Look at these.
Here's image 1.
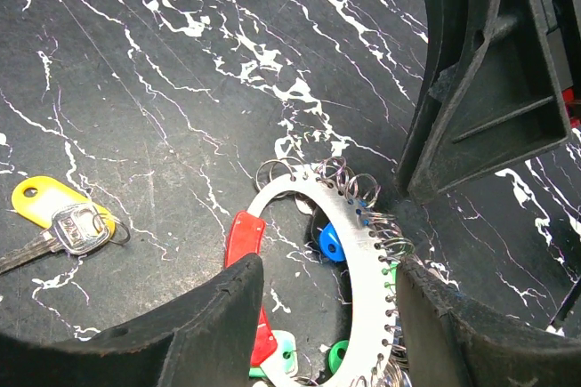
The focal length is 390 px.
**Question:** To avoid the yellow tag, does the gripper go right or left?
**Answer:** right

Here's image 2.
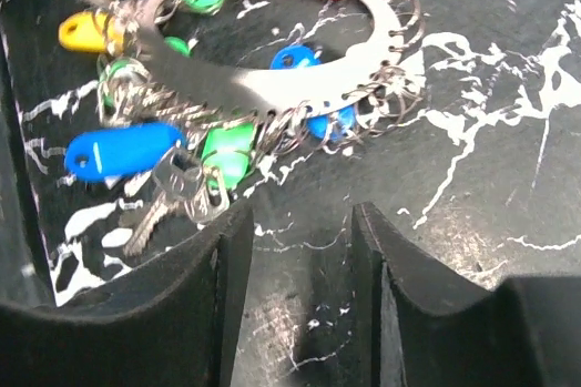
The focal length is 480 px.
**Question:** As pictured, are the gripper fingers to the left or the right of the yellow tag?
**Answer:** right

